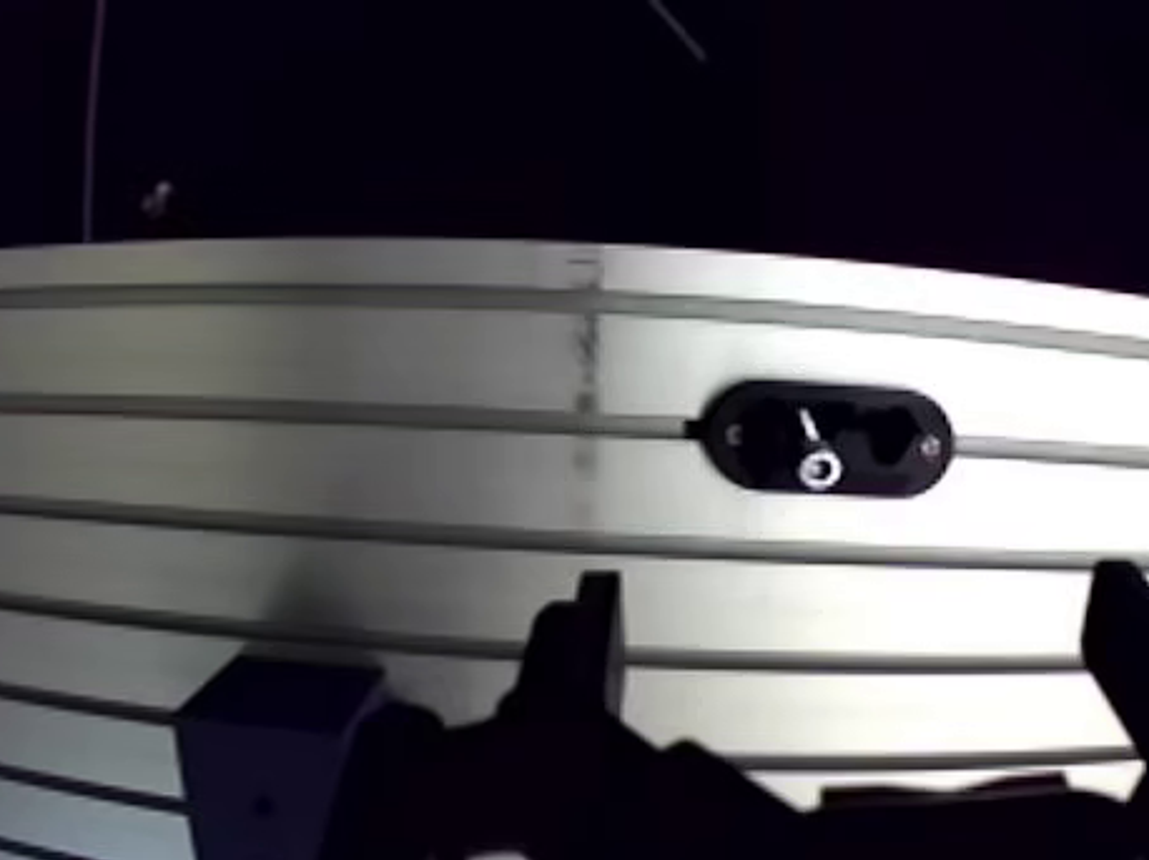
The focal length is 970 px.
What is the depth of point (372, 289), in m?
0.383
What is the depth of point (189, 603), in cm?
39.7
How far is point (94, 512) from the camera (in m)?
0.392
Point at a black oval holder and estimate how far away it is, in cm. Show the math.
Location: (831, 445)
Opposite edges: (688, 431), (953, 445)
Size in the image = sqrt((953 - 688)^2 + (445 - 431)^2) = 265 px
Real size: about 11.1 cm
Distance from the camera = focal length * real size / size in the image = 970 * 11.1 / 265 = 40.6 cm
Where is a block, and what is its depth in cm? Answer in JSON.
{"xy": [272, 768], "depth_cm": 34.0}
